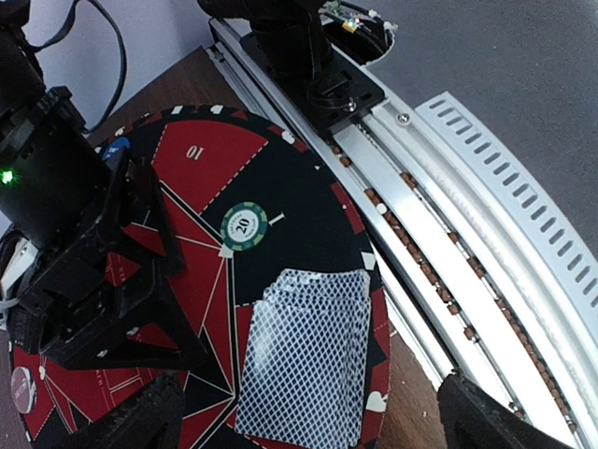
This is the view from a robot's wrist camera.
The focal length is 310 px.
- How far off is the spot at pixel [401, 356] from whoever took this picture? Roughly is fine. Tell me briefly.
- Maybe 184 millimetres.
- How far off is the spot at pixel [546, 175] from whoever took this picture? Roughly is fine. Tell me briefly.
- Maybe 192 millimetres.
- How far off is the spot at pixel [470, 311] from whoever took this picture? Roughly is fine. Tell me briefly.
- Maybe 181 millimetres.
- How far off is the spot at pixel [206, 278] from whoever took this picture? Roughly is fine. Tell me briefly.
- Maybe 235 millimetres.
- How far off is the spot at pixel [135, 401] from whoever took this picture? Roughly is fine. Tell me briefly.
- Maybe 70 millimetres.
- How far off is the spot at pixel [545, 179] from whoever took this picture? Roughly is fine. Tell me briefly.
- Maybe 191 millimetres.
